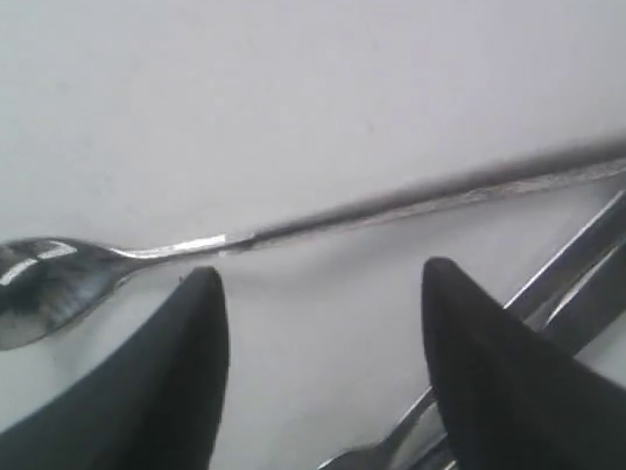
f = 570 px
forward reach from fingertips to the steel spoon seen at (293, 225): 5.4 cm
